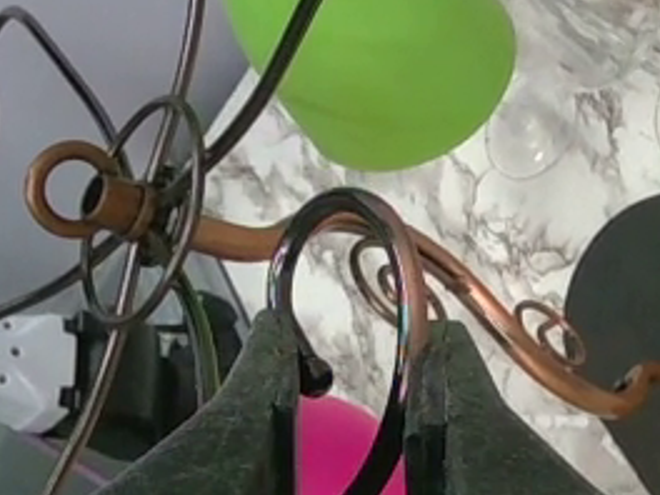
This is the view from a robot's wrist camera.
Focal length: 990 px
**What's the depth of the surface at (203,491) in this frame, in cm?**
around 8.4 cm

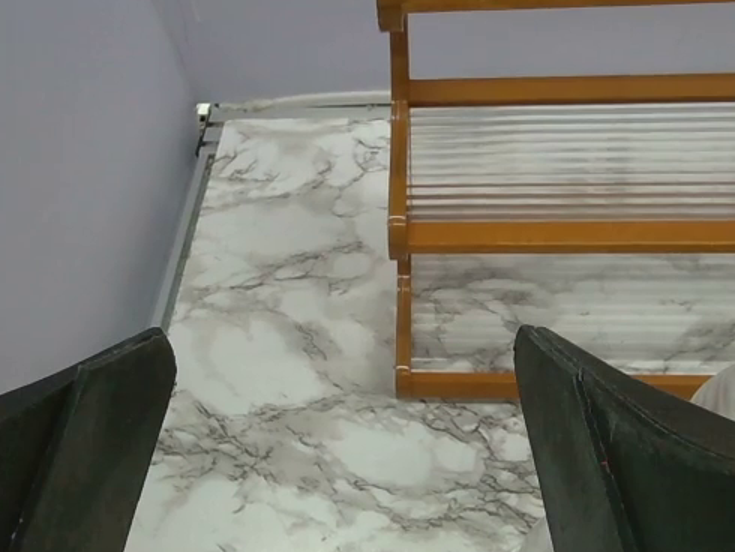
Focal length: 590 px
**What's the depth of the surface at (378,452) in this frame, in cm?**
around 44.6 cm

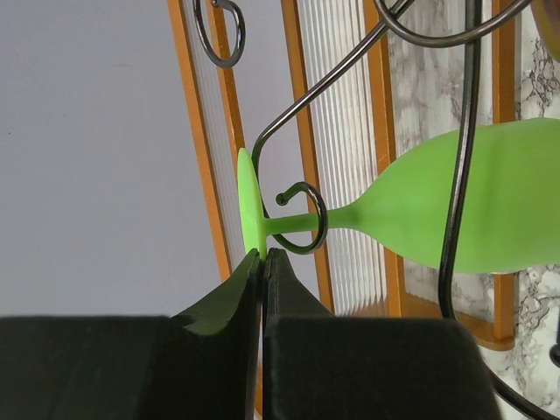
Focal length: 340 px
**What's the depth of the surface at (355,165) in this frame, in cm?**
around 58.1 cm

